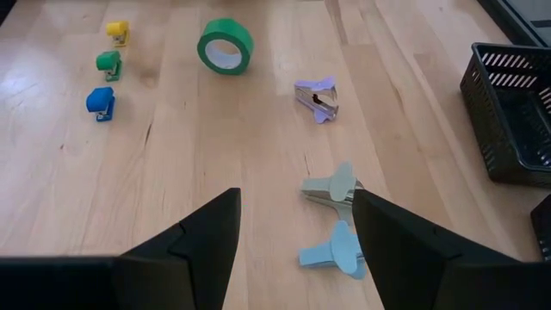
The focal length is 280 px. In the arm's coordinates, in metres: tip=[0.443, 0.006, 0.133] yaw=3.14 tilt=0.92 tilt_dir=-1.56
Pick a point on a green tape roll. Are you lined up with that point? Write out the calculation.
Green tape roll: pixel (222, 29)
Where the gripper would land if it went straight down: (288, 270)
Offset right in the image ≈ -0.067 m
Offset up in the image ≈ 0.230 m
Image right, in the arm's axes = (cos(yaw), sin(yaw)) = (cos(3.14), sin(3.14)) = (-1.000, 0.002)
Image up, in the arm's axes = (-sin(yaw), cos(yaw)) = (-0.002, -1.000)
Move = offset right × image right + offset up × image up = -0.067 × (-1.000, 0.002) + 0.230 × (-0.002, -1.000) = (0.067, -0.230) m
New position = tip + move = (0.443, 0.006) + (0.067, -0.230) = (0.510, -0.224) m
Length of the move = √(0.067² + (-0.230)²) = 0.240 m
Lined up (within 0.02 m)? 0.240 ≥ 0.02, so no
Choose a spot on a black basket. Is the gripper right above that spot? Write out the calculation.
Black basket: pixel (505, 83)
Where the gripper would land if it went straight down: (288, 270)
Offset right in the image ≈ 0.262 m
Offset up in the image ≈ 0.205 m
Image right, in the arm's axes = (cos(yaw), sin(yaw)) = (cos(3.14), sin(3.14)) = (-1.000, 0.002)
Image up, in the arm's axes = (-sin(yaw), cos(yaw)) = (-0.002, -1.000)
Move = offset right × image right + offset up × image up = 0.262 × (-1.000, 0.002) + 0.205 × (-0.002, -1.000) = (-0.262, -0.204) m
New position = tip + move = (0.443, 0.006) + (-0.262, -0.204) = (0.181, -0.198) m
Length of the move = √((-0.262)² + (-0.204)²) = 0.332 m
Lined up (within 0.02 m)? 0.332 ≥ 0.02, so no
